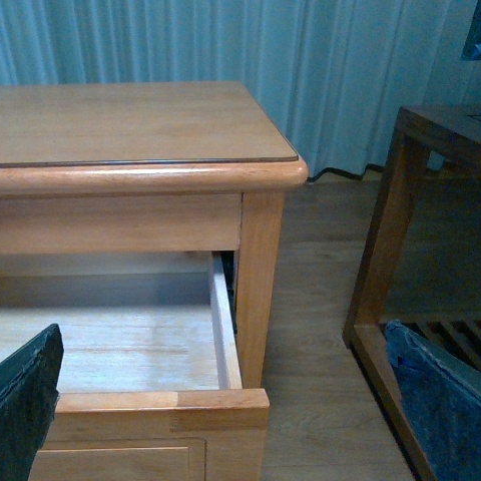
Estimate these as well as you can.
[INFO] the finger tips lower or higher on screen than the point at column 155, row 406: higher
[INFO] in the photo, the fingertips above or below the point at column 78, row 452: above
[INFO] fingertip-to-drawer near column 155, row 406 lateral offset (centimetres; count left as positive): +2.6
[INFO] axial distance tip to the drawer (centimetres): 8.2
